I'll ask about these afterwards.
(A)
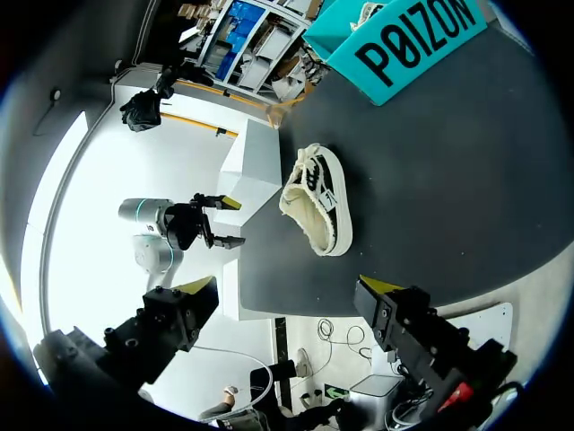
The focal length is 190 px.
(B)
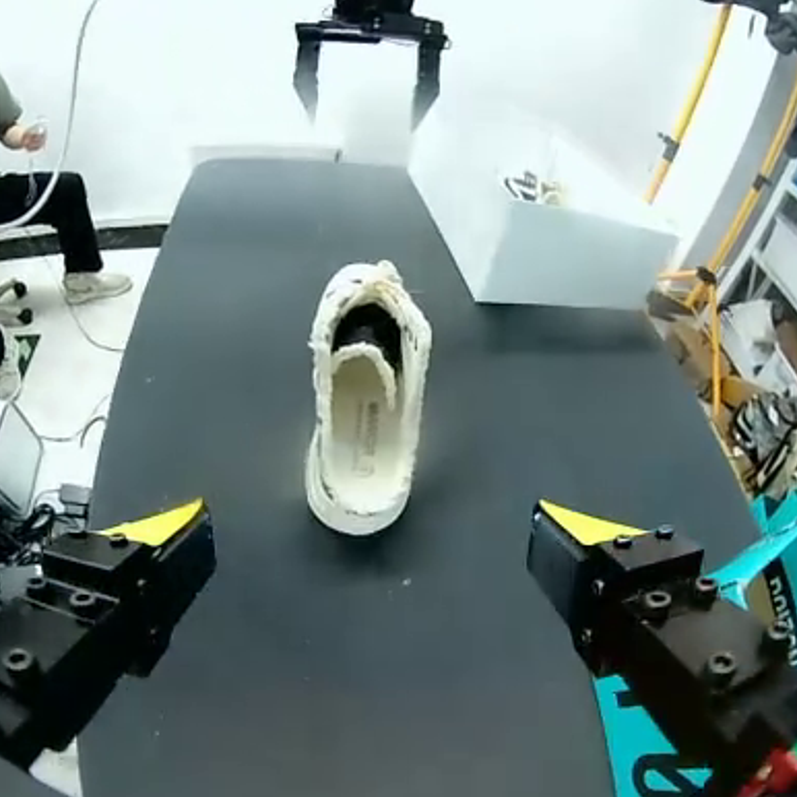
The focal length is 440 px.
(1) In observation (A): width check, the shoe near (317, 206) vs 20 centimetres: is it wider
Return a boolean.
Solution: False
